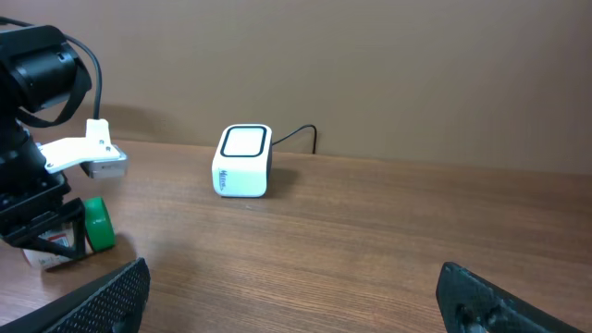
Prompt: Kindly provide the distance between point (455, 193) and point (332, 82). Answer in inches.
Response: 11.6 in.

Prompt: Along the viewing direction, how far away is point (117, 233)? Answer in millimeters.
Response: 418 mm.

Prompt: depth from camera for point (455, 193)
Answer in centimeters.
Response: 49.1 cm.

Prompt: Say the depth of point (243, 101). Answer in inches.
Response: 25.3 in.

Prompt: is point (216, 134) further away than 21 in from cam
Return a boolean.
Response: True

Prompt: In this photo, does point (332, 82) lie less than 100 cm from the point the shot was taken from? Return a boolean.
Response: True

